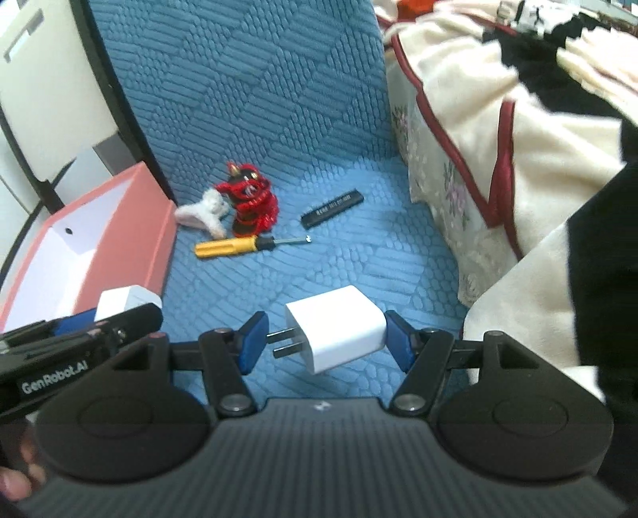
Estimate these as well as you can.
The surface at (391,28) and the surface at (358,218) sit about 27.3 centimetres from each other.
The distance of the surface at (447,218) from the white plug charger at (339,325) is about 22.1 centimetres.
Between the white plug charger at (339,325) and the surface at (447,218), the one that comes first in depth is the white plug charger at (339,325).
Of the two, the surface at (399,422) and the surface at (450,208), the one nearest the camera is the surface at (399,422).
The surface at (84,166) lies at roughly 68.9 centimetres from the camera.
